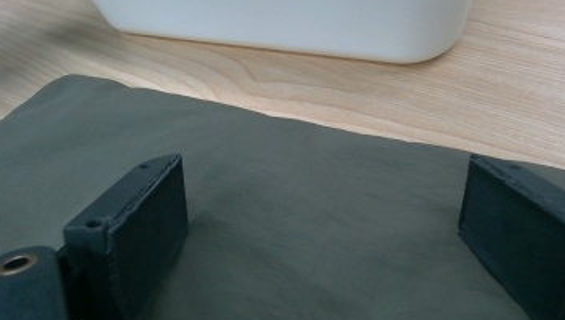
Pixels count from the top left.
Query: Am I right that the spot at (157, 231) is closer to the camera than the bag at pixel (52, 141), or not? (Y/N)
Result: Y.
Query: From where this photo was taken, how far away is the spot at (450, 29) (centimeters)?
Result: 17.4 centimeters.
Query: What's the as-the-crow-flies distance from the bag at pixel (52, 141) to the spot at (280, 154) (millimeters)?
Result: 126 millimeters.
